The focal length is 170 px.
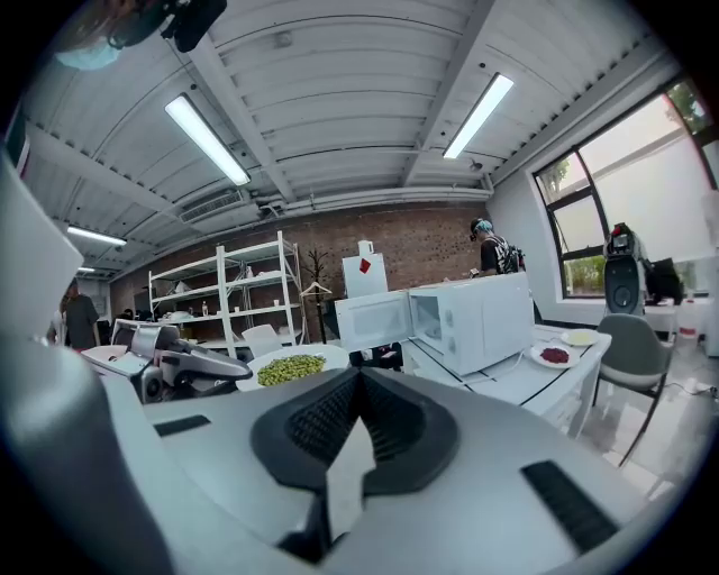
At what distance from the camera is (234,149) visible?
1.337m

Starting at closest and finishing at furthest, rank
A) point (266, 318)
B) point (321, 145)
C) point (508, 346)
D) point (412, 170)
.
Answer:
point (508, 346)
point (321, 145)
point (412, 170)
point (266, 318)

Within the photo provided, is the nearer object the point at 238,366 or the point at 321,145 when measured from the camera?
the point at 238,366

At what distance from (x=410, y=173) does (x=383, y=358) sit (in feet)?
7.851

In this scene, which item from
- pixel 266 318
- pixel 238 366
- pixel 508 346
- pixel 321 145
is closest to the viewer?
pixel 238 366

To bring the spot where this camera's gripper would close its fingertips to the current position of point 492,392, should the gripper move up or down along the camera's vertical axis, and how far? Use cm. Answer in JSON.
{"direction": "down", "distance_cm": 18.5}

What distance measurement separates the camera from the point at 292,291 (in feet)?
8.214

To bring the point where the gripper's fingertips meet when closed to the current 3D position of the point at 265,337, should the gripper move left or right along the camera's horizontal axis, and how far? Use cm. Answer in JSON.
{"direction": "left", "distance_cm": 95.4}

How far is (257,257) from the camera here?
2434 mm

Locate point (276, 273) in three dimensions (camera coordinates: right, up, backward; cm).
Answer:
(-100.5, 13.8, -197.4)

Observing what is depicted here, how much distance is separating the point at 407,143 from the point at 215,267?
11.322 feet

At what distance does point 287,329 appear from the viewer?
219.0cm

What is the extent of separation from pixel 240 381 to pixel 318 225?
108.72 inches

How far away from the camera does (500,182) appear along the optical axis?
2.142 m

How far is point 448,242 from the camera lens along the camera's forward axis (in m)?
2.594

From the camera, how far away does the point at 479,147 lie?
167.0 centimetres

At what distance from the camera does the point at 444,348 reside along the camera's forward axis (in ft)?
1.441

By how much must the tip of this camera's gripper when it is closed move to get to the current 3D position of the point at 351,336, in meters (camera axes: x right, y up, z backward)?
(-0.023, -0.170, -0.602)

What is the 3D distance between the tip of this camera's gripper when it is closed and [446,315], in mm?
400

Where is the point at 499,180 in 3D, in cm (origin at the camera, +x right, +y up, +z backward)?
(239.9, 177.5, -209.5)

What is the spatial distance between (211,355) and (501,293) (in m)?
0.590

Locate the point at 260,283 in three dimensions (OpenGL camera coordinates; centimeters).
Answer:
(-149.1, 1.5, -236.3)

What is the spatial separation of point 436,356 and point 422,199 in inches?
108.67

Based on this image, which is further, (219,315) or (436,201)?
(436,201)

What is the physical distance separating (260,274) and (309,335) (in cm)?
114.1

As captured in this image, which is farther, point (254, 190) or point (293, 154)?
point (254, 190)

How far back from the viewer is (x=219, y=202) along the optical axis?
1.905 m
